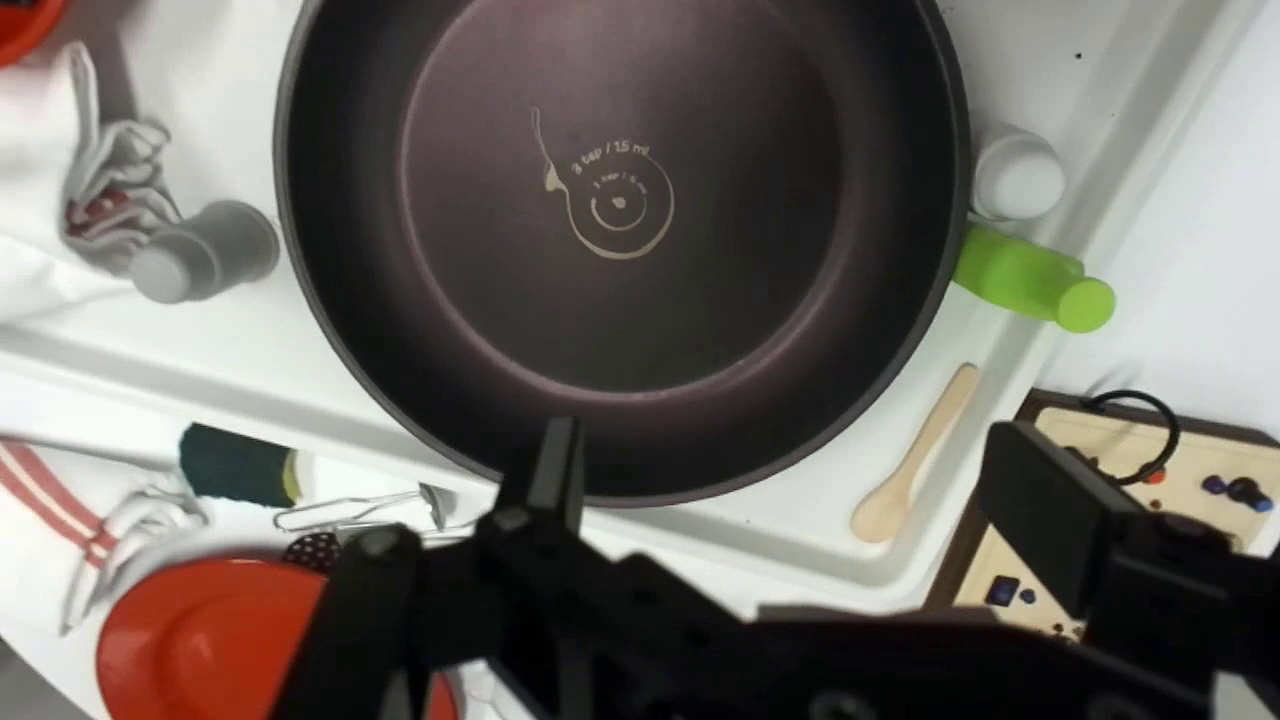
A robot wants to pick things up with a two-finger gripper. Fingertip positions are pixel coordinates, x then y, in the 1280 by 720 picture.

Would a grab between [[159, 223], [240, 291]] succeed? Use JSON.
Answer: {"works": true}

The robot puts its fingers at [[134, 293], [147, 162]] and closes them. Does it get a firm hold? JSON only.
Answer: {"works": false, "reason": "slips"}

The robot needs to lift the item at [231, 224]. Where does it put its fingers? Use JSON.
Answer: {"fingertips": [[168, 201], [239, 306]]}

